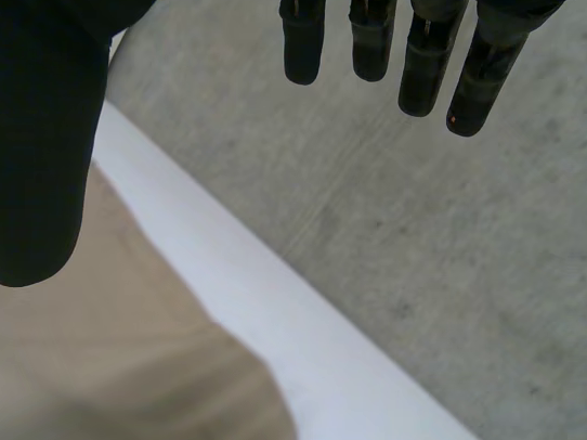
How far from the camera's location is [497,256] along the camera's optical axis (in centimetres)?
59.9

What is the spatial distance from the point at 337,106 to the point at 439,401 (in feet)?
1.58

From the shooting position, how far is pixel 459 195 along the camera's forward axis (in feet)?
2.04

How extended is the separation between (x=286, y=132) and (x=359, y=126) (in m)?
0.13

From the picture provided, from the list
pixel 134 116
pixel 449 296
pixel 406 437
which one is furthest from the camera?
pixel 134 116

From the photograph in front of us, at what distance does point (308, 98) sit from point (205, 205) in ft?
0.83

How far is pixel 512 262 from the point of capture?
0.59 m

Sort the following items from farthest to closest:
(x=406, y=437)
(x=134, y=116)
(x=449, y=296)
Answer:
(x=134, y=116) > (x=449, y=296) > (x=406, y=437)

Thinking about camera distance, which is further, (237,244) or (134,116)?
(134,116)

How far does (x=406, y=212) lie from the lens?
0.65m

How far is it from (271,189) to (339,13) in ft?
1.02

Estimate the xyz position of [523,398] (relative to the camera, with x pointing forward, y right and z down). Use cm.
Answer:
(58.1, 31.7, 24.5)

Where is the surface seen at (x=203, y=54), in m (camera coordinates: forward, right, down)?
(0.821, -0.173, -0.316)

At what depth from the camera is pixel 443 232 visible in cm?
63.1

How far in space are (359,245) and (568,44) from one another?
1.286ft

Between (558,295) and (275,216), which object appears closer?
(558,295)

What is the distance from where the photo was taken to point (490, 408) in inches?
23.53

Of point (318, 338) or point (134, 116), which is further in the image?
point (134, 116)

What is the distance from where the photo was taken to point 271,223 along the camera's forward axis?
75.0 cm

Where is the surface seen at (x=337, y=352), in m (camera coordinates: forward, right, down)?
(0.579, 0.060, 0.181)

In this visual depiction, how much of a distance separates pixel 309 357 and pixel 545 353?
0.32m

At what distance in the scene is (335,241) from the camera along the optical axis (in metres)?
0.70

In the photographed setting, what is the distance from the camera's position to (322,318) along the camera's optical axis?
0.64 metres
